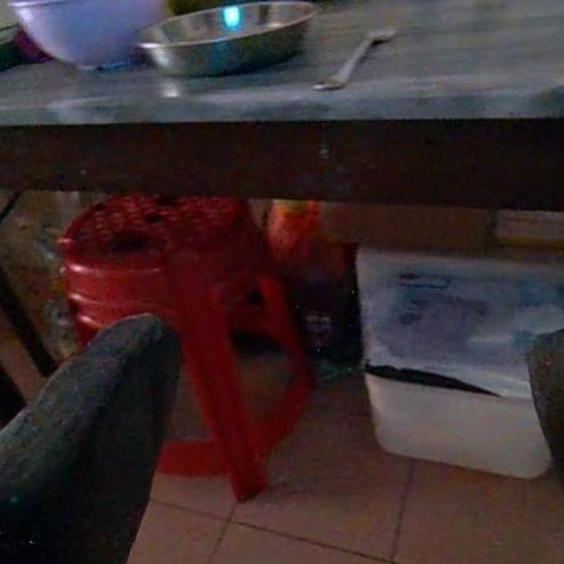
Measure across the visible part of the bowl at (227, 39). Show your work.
True size ≈ 13.5 cm
Edge pixels: (145, 52), (307, 27)
Size in pixels = √((307 − 145)² + (52 − 27)²) = 164 px
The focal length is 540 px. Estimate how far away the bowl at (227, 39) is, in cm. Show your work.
Distance from the camera = focal length × true size / size in pixels = 540 × 13.5 / 164 = 44.5 cm
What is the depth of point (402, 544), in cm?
85.7
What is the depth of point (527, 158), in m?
0.354
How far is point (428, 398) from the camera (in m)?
0.834
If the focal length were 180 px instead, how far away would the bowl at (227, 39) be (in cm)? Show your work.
Distance from the camera = focal length × true size / size in pixels = 180 × 13.5 / 164 = 14.8 cm
